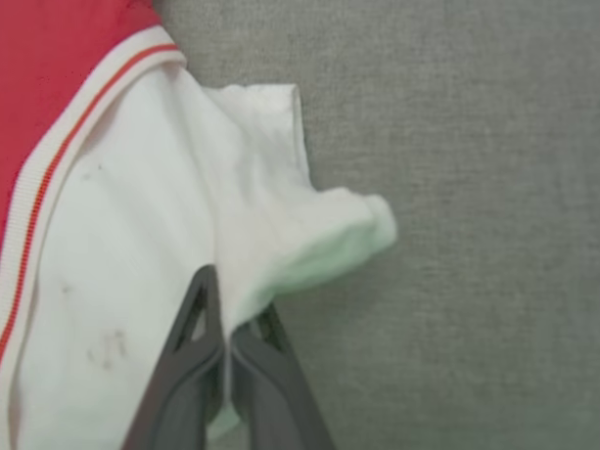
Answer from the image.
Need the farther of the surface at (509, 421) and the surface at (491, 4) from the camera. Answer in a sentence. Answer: Between the surface at (509, 421) and the surface at (491, 4), the one lying at greater depth is the surface at (491, 4).
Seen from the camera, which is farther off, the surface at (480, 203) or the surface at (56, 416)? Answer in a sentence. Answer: From the camera's viewpoint, the farther of the surface at (480, 203) and the surface at (56, 416) is the surface at (480, 203).
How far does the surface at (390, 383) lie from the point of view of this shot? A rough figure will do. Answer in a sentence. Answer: The estimated depth of the surface at (390, 383) from the camera is 139 millimeters.
